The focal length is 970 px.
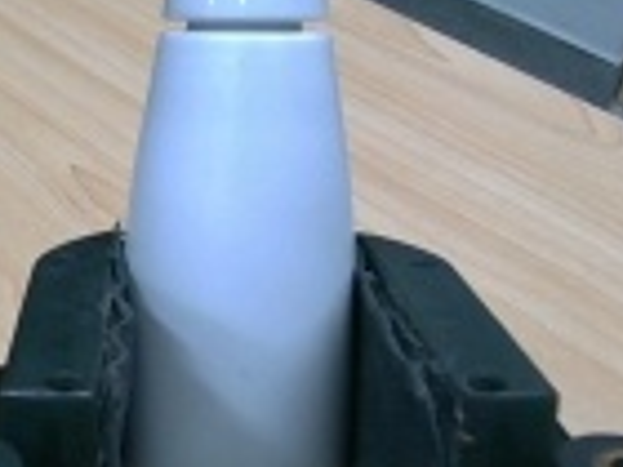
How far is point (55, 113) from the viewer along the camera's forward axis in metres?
0.380

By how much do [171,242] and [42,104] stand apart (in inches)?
12.31

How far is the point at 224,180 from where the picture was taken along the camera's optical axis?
0.088 metres

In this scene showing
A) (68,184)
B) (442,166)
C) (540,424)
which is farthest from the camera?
(442,166)

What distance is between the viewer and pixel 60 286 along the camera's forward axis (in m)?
0.088

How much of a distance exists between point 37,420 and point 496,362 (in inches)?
1.42

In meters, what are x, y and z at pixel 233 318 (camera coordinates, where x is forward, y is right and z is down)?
(0.089, -0.007, 0.008)

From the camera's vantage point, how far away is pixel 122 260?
95 mm

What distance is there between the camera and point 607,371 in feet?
1.040

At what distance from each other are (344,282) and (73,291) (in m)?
0.026

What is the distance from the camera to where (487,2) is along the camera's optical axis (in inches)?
59.26

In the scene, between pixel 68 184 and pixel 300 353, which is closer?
pixel 300 353

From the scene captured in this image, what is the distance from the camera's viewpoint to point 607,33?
4.674ft

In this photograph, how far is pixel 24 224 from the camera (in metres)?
0.332

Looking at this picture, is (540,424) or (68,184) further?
(68,184)

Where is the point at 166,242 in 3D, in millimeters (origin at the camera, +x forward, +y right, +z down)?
(90, -14, 1)

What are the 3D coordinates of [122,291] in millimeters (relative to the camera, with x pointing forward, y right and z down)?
(92, -18, 6)

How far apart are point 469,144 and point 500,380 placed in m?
0.323

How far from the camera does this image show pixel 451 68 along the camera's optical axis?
1.415ft

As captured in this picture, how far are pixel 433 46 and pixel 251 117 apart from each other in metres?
0.365

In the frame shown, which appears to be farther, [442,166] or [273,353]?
[442,166]

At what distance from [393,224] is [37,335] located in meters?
0.281

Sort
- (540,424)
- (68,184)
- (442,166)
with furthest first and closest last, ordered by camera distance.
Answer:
(442,166), (68,184), (540,424)
